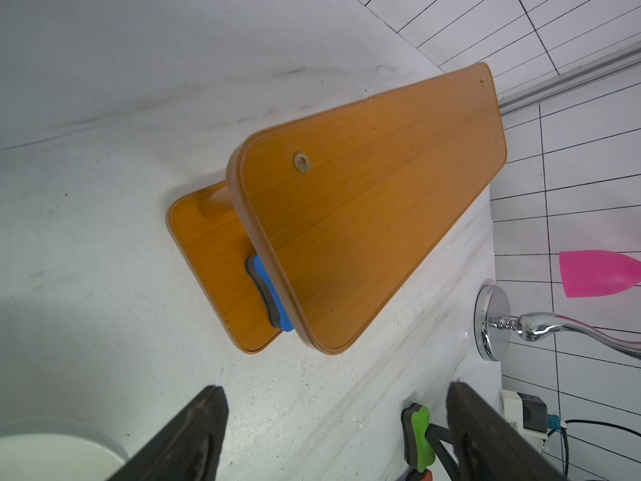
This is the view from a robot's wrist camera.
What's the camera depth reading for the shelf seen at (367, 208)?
13.9 cm, roughly.
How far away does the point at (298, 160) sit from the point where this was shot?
Its depth is about 11.3 cm.
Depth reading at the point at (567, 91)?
Its depth is about 57.4 cm.
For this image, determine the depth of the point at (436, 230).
Its depth is about 18.2 cm.
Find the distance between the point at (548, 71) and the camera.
Depth: 55.2 cm.
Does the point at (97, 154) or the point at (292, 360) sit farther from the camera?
The point at (292, 360), I'd say.
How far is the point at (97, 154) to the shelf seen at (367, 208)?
Best guess: 18.6 cm.
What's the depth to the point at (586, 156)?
About 55.4 cm.
